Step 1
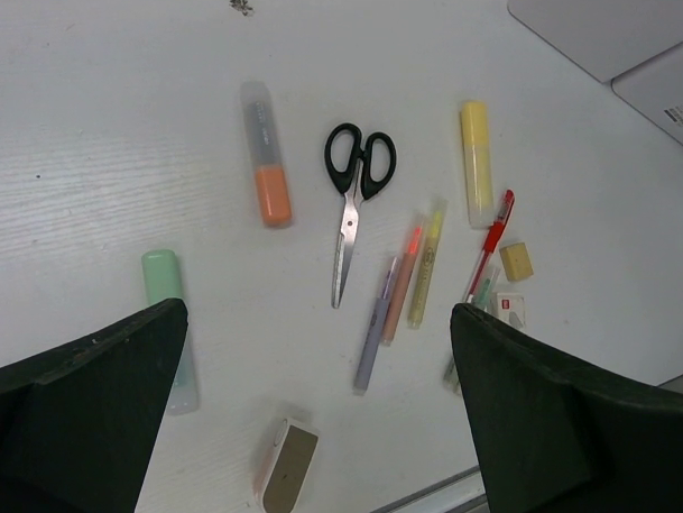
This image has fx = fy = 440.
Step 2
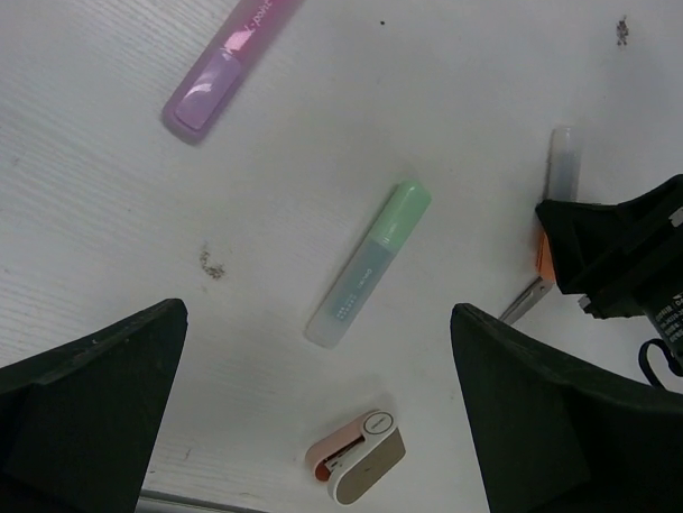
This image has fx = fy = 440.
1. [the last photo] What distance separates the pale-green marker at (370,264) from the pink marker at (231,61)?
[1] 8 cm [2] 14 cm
[2] 14 cm
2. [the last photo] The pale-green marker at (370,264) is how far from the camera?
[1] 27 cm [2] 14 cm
[1] 27 cm
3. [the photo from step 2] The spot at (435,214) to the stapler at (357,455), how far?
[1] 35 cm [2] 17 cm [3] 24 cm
[2] 17 cm
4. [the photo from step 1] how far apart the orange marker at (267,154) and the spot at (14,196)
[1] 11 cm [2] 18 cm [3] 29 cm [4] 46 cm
[2] 18 cm
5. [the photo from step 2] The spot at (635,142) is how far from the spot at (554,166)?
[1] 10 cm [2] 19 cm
[1] 10 cm
